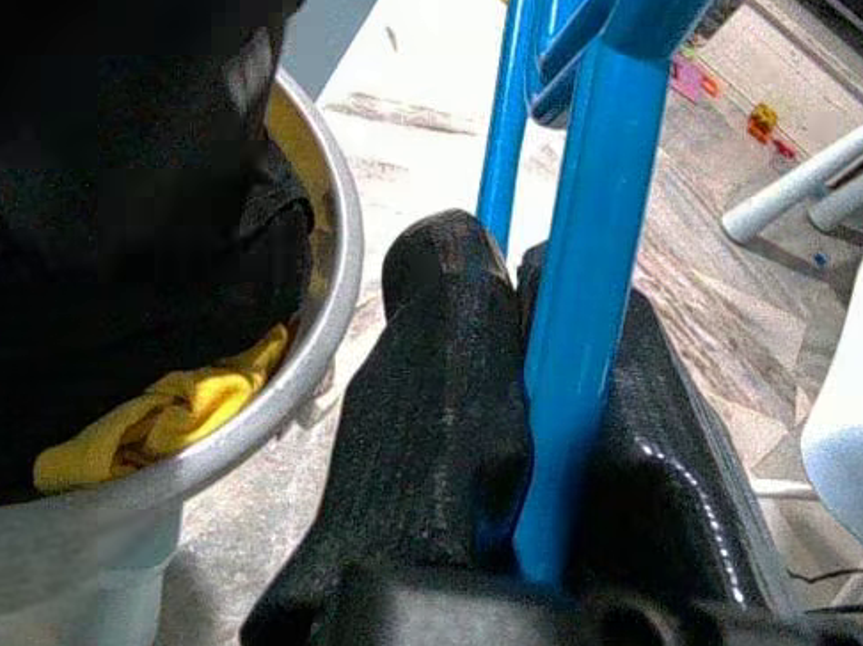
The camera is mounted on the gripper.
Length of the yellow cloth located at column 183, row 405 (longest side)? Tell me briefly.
About 9.5 cm, I think.
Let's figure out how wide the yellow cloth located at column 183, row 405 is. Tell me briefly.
I'd estimate 2.4 cm.
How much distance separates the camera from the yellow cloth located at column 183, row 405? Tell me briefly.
That's 25.3 cm.
